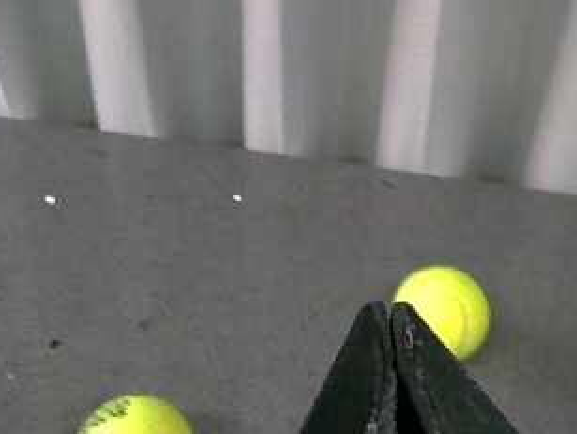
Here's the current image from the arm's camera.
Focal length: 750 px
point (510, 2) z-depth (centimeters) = 62
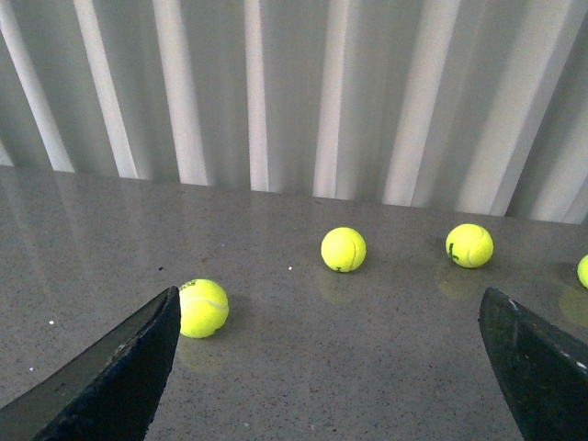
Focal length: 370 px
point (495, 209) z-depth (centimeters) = 73
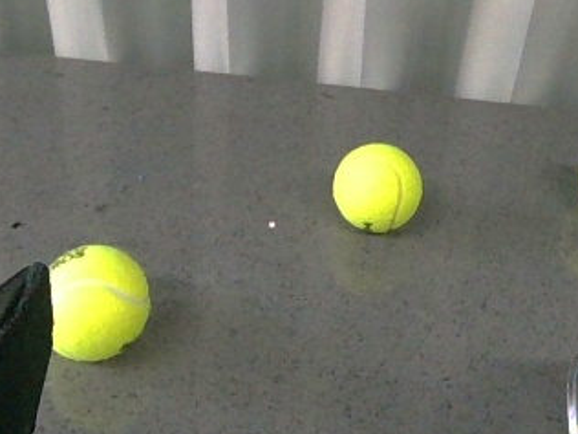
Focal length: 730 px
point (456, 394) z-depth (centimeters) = 45
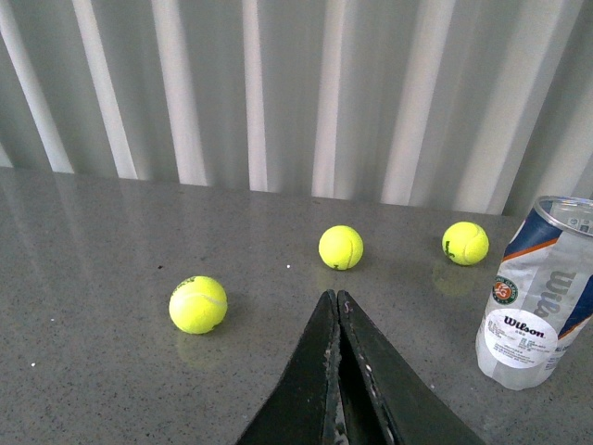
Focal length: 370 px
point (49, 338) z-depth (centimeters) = 43
